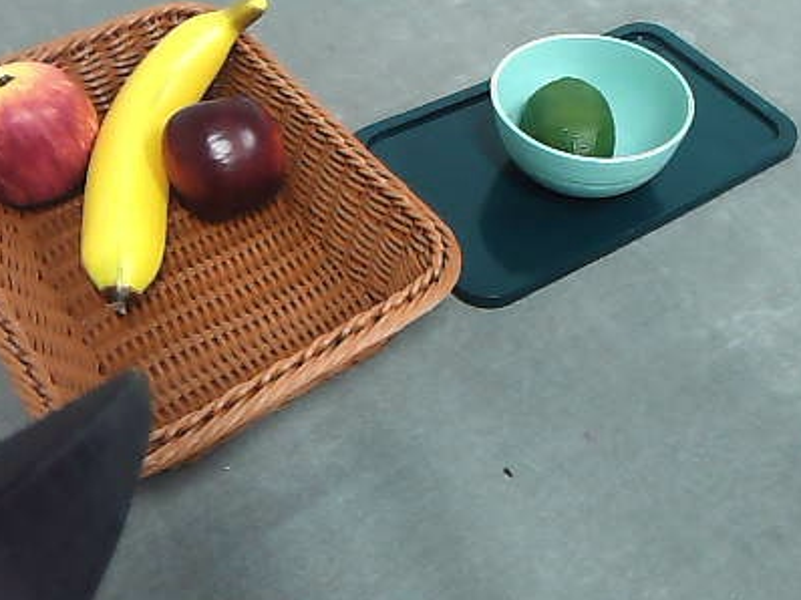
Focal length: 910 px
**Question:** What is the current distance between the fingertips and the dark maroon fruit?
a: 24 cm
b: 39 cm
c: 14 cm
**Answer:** b: 39 cm

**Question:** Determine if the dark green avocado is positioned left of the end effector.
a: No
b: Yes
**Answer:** a: No

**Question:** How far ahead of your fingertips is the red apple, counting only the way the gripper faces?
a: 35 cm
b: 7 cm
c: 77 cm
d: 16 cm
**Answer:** a: 35 cm

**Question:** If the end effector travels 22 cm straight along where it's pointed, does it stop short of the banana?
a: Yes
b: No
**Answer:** a: Yes

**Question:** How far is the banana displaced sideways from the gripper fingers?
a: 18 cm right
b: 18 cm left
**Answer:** b: 18 cm left

